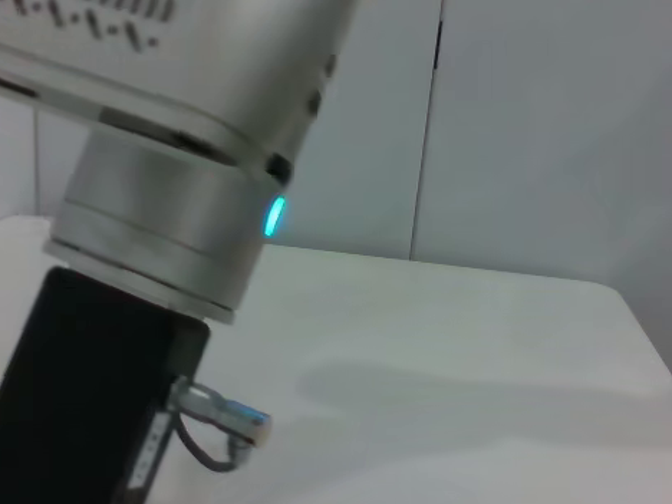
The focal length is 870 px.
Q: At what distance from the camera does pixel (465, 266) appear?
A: Roughly 86.7 cm
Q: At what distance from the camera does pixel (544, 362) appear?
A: Roughly 63.4 cm
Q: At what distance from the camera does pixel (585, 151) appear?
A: Roughly 82.7 cm
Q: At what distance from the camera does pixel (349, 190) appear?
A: Roughly 86.5 cm
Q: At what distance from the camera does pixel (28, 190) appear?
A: Roughly 89.0 cm
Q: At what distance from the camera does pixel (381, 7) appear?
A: Roughly 82.1 cm
